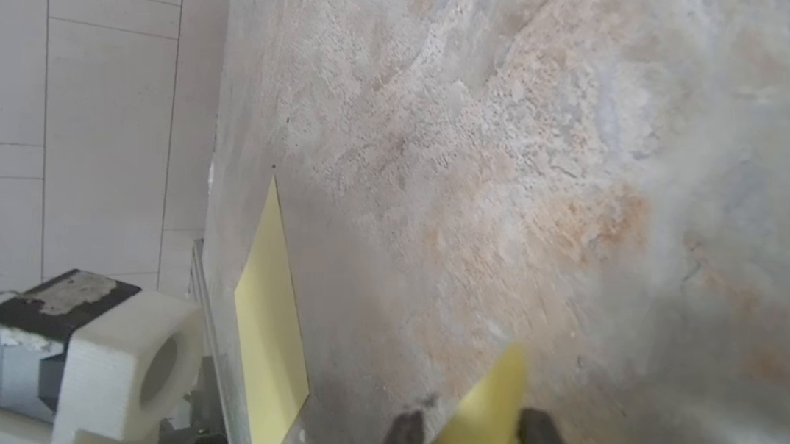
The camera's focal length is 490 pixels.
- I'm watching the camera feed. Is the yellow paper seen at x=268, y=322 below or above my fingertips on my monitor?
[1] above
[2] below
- [1] above
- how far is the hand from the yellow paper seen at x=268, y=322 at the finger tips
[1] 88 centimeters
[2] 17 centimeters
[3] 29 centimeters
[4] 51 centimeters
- [3] 29 centimeters
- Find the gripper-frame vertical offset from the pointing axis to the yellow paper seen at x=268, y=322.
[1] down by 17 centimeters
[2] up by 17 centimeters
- [1] down by 17 centimeters
